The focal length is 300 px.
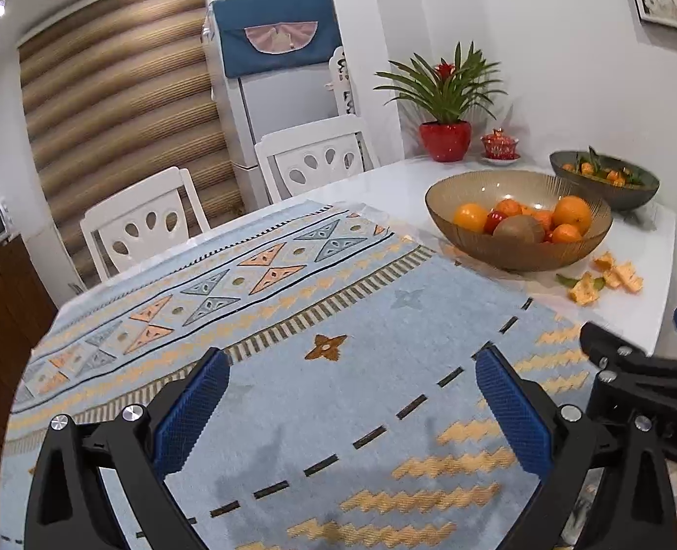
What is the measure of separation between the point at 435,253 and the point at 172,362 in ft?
1.140

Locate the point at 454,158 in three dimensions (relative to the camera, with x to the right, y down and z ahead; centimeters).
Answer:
(33.0, -33.3, 78.1)

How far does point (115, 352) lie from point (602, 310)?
0.615m

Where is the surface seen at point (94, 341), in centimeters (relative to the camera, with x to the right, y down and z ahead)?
(-38.3, 10.7, 35.2)

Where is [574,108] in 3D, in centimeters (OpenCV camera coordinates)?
(58.2, -41.1, 49.4)

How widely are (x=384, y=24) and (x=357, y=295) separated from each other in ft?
2.749

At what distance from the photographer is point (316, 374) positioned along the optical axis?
0.260m

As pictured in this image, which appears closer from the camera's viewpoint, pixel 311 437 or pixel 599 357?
pixel 599 357

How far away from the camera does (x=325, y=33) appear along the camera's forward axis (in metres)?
1.046

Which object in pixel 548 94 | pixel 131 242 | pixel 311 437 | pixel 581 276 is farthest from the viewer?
pixel 131 242

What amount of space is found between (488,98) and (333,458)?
3.069ft

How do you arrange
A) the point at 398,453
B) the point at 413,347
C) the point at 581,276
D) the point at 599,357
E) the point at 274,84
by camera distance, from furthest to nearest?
the point at 274,84
the point at 581,276
the point at 413,347
the point at 398,453
the point at 599,357

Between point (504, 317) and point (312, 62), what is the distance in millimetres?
1323

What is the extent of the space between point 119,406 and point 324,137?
844mm

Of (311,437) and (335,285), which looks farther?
(335,285)

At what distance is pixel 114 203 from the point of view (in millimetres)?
655

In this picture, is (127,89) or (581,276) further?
(127,89)

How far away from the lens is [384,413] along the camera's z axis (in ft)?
0.694

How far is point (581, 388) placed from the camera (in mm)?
172

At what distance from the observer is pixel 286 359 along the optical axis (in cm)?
28.2

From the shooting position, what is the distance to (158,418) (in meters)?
0.064

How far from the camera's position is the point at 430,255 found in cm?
37.3

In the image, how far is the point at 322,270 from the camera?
0.403m
